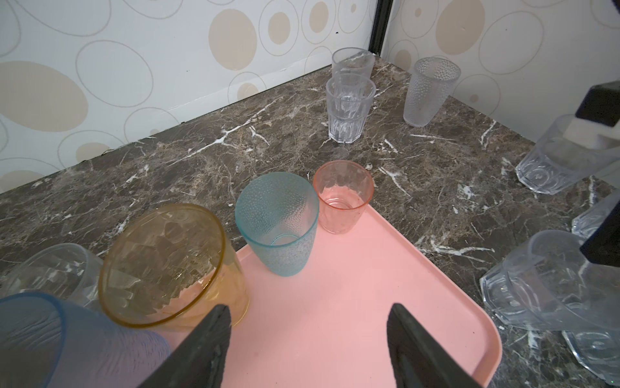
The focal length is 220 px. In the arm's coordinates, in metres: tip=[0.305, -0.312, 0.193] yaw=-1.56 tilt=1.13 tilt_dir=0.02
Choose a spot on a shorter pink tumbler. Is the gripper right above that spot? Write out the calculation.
Shorter pink tumbler: pixel (341, 212)
Going straight down, the gripper lands at: (306, 354)
Offset right in the picture ≈ 0.039 m
Offset up in the picture ≈ 0.118 m
Picture right, in the arm's axes = (cos(yaw), sin(yaw)) = (cos(-1.56), sin(-1.56)) = (0.011, -1.000)
Picture up, in the arm's axes = (-sin(yaw), cos(yaw)) = (1.000, 0.011)
Move = offset right · picture right + offset up · picture up = 0.039 · (0.011, -1.000) + 0.118 · (1.000, 0.011) = (0.118, -0.038) m
New position = tip + move = (0.305, -0.312) + (0.118, -0.038) = (0.423, -0.350) m
Length of the move = √(0.118² + (-0.038)²) = 0.124 m
Lined up (within 0.02 m)? 0.124 ≥ 0.02, so no
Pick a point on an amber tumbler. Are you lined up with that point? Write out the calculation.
Amber tumbler: pixel (143, 276)
Going straight down, the gripper lands at: (306, 354)
Offset right in the picture ≈ -0.131 m
Offset up in the picture ≈ 0.041 m
Picture right, in the arm's axes = (cos(yaw), sin(yaw)) = (cos(-1.56), sin(-1.56)) = (0.011, -1.000)
Picture up, in the arm's axes = (-sin(yaw), cos(yaw)) = (1.000, 0.011)
Move = offset right · picture right + offset up · picture up = -0.131 · (0.011, -1.000) + 0.041 · (1.000, 0.011) = (0.040, 0.131) m
New position = tip + move = (0.305, -0.312) + (0.040, 0.131) = (0.345, -0.181) m
Length of the move = √(0.040² + 0.131²) = 0.137 m
Lined up (within 0.02 m)? 0.137 ≥ 0.02, so no
